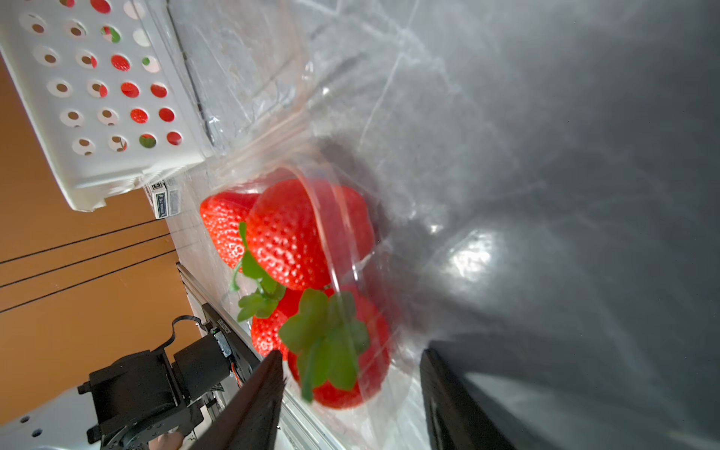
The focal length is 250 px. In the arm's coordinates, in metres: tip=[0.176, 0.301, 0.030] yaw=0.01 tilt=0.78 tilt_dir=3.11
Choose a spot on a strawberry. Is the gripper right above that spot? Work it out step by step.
Strawberry: pixel (283, 236)
Where the gripper would land: (354, 364)
Offset right in the image ≈ -0.023 m
Offset up in the image ≈ 0.045 m
Image right, in the arm's axes = (cos(yaw), sin(yaw)) = (cos(0.01), sin(0.01)) = (1.000, 0.010)
Image up, in the arm's axes = (-sin(yaw), cos(yaw)) = (-0.010, 1.000)
Move = offset right × image right + offset up × image up = -0.023 × (1.000, 0.010) + 0.045 × (-0.010, 1.000) = (-0.023, 0.045) m
Target = tip + move = (0.176, 0.301) + (-0.023, 0.045) = (0.153, 0.346) m
Length of the move = √((-0.023)² + 0.045²) = 0.051 m
Lined up (within 0.02 m)? 0.051 ≥ 0.02, so no
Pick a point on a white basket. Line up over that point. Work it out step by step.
White basket: pixel (63, 61)
Where the gripper would land: (354, 364)
Offset right in the image ≈ -0.181 m
Offset up in the image ≈ 0.101 m
Image right, in the arm's axes = (cos(yaw), sin(yaw)) = (cos(0.01), sin(0.01)) = (1.000, 0.010)
Image up, in the arm's axes = (-sin(yaw), cos(yaw)) = (-0.010, 1.000)
Move = offset right × image right + offset up × image up = -0.181 × (1.000, 0.010) + 0.101 × (-0.010, 1.000) = (-0.182, 0.099) m
Target = tip + move = (0.176, 0.301) + (-0.182, 0.099) = (-0.006, 0.400) m
Length of the move = √((-0.182)² + 0.099²) = 0.207 m
Lined up to begin with (within 0.02 m)? 0.207 ≥ 0.02, so no
